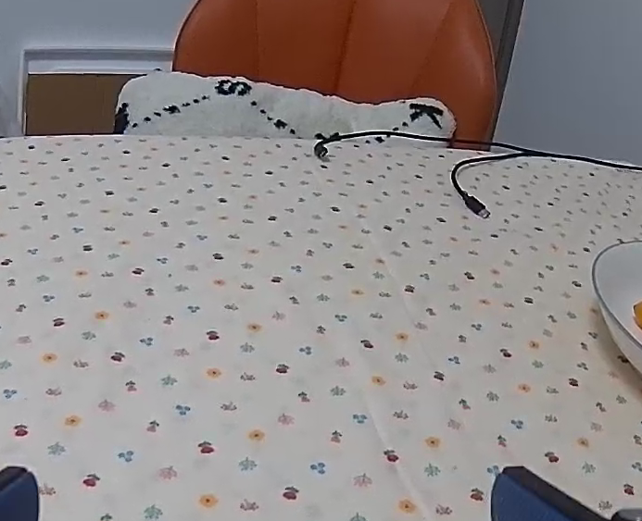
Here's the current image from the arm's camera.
Query: whether the white plate at [638, 270] is farther from the viewer than the orange chair at [341, 43]
a. No b. Yes
Result: a.
Query: Judge whether the dotted cloth at [231, 340] lies more than 60 cm away from the camera.
a. Yes b. No
Result: b.
Query: Which is nearest the camera out of the surface at [186, 268] and the surface at [577, 132]?
a. the surface at [186, 268] b. the surface at [577, 132]
Result: a.
